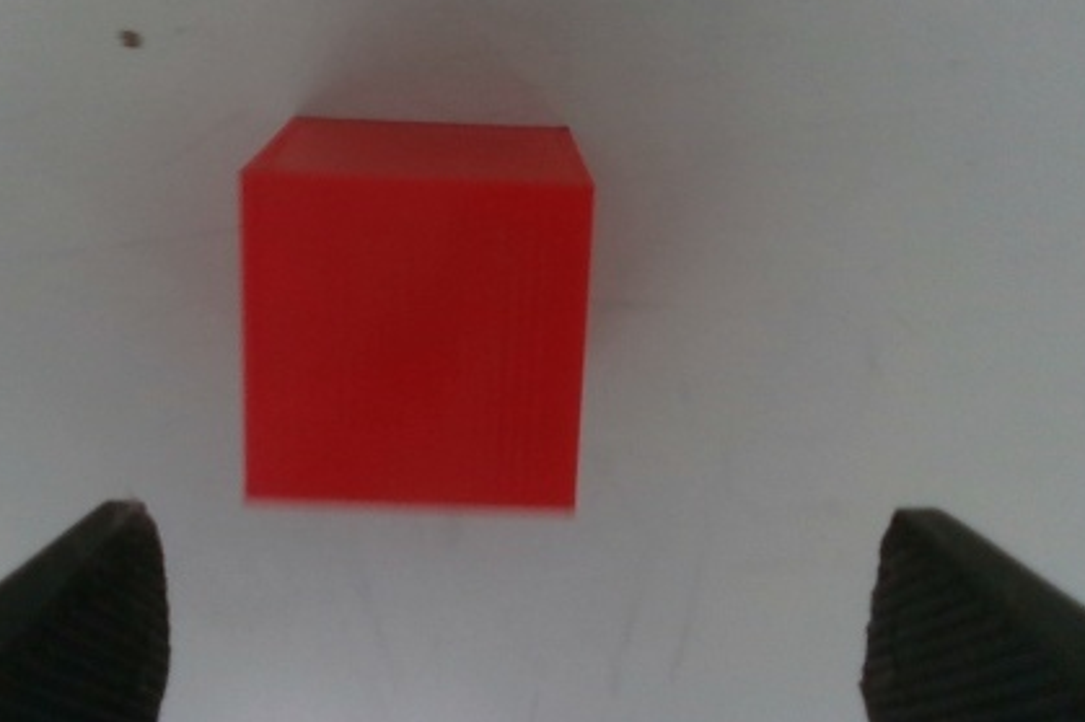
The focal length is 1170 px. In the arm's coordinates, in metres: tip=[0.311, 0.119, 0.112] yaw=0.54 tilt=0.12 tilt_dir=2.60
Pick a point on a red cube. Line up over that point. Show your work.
Red cube: at (418, 223)
Going straight down, the gripper lands at: (523, 418)
Error right in the image ~ -0.015 m
Error up in the image ~ 0.028 m
Image right, in the arm's axes = (cos(yaw), sin(yaw)) = (cos(0.54), sin(0.54)) = (0.858, 0.514)
Image up, in the arm's axes = (-sin(yaw), cos(yaw)) = (-0.514, 0.858)
Move = error right * image right + error up * image up = -0.015 * (0.858, 0.514) + 0.028 * (-0.514, 0.858) = (-0.027, 0.016) m
New position = tip + move = (0.311, 0.119) + (-0.027, 0.016) = (0.284, 0.135) m
Distance to move = sqrt((-0.027)**2 + 0.016**2) = 0.031 m
Lined up before the move (within 0.02 m)? 0.031 >= 0.02, so no
